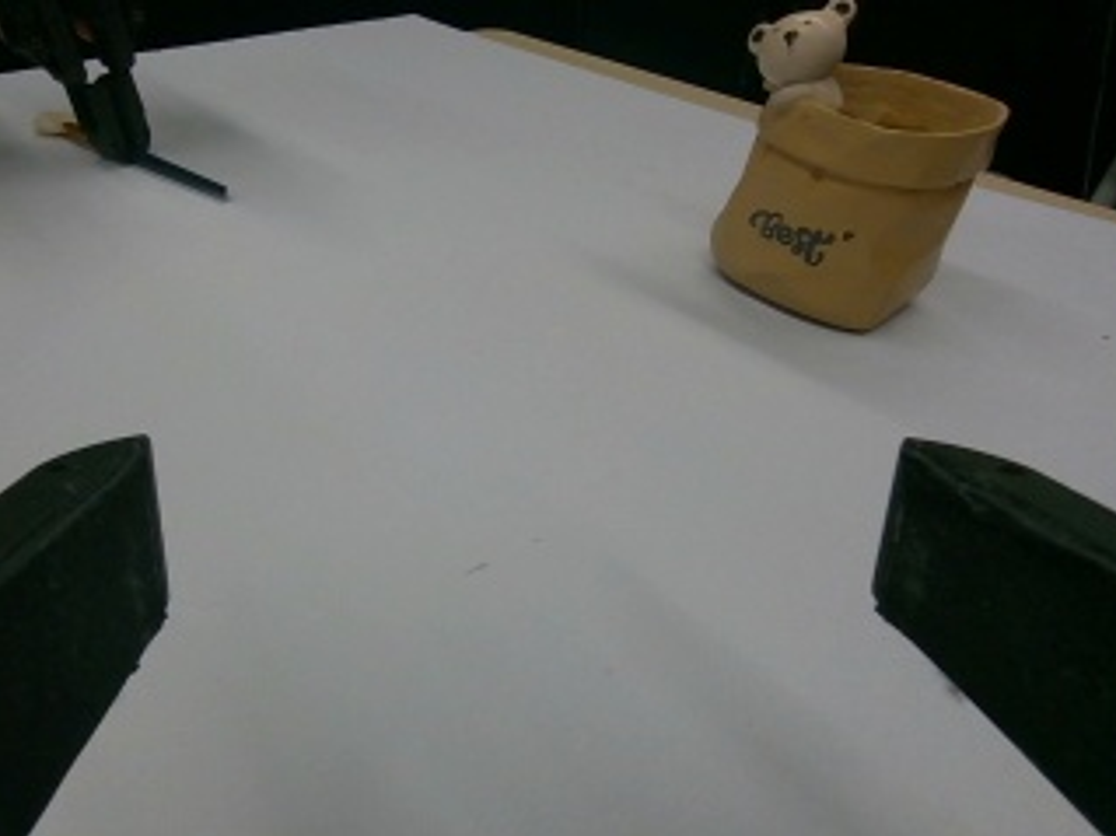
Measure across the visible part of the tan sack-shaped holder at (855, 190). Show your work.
True span: about 10.1 cm
Edges: (770, 303), (884, 67)
Span in the image = sqrt((884 - 770)^2 + (303 - 67)^2) = 262 px
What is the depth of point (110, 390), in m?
0.253
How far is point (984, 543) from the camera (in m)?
0.078
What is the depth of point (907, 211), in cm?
25.8
